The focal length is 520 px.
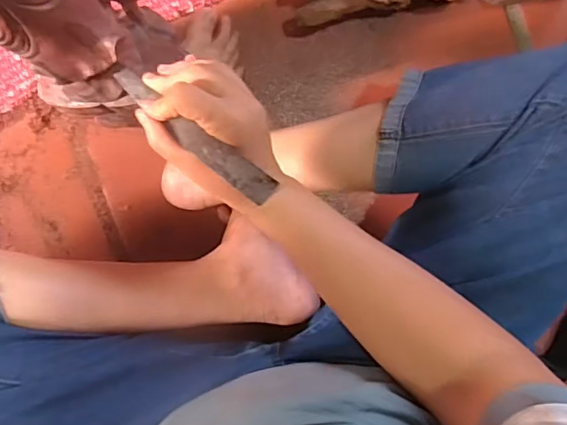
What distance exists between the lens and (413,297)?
1.186 feet

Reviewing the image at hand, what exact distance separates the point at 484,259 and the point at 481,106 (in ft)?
0.400

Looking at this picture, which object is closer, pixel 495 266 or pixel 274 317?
pixel 495 266

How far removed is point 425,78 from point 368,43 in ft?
0.469

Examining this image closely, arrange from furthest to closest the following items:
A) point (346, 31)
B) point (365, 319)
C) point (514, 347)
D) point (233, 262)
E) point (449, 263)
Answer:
point (346, 31) > point (233, 262) > point (449, 263) > point (365, 319) > point (514, 347)

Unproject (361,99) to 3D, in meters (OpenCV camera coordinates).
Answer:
(0.087, -0.125, 0.575)

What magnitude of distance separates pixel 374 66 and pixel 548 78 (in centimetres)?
21.8

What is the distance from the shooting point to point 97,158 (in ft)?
1.901

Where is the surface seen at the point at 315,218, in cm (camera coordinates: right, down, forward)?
(2.4, 0.4, 39.0)

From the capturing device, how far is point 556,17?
1.925ft

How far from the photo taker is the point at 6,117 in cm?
56.6

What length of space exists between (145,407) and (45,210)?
272 millimetres

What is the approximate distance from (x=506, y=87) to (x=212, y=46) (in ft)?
0.933

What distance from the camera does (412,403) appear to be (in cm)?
36.7

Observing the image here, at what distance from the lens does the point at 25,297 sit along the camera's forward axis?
41.2cm

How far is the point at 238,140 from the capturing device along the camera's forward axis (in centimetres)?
36.5

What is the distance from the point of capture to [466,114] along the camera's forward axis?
41.9 centimetres

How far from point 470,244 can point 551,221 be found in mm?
60

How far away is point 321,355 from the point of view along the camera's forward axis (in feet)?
1.387

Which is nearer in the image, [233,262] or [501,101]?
[501,101]

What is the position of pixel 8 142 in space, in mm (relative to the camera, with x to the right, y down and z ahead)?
(-303, -77, 573)

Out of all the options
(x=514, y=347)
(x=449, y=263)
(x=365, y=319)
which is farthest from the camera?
(x=449, y=263)

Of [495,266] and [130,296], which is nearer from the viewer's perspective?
[495,266]
